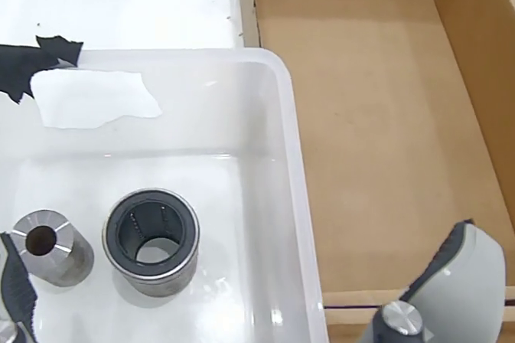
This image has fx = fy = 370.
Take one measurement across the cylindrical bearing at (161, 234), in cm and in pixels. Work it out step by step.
Actual size ~ 5.0 cm
Opposite edges: (122, 274), (190, 206)
Size in the image = sqrt((190 - 122)**2 + (274 - 206)**2) = 96 px
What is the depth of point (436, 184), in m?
0.288
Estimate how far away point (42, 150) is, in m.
0.276
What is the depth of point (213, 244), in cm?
26.6
